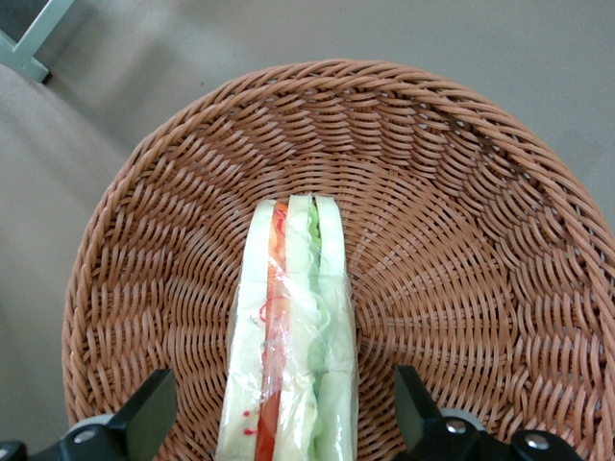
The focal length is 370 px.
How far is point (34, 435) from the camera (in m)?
0.28
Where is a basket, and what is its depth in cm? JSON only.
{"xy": [462, 192], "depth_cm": 21.6}
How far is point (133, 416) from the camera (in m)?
0.11
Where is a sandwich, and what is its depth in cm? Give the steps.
Position in the image: (293, 326)
Endpoints: (235, 326), (355, 329)
Size in pixels = √((355 - 235)² + (329 - 326)²) = 120 px
True size ≈ 5.1 cm
Distance = focal length · true size / size in pixels = 370 · 5.1 / 120 = 15.7 cm
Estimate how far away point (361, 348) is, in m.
0.23
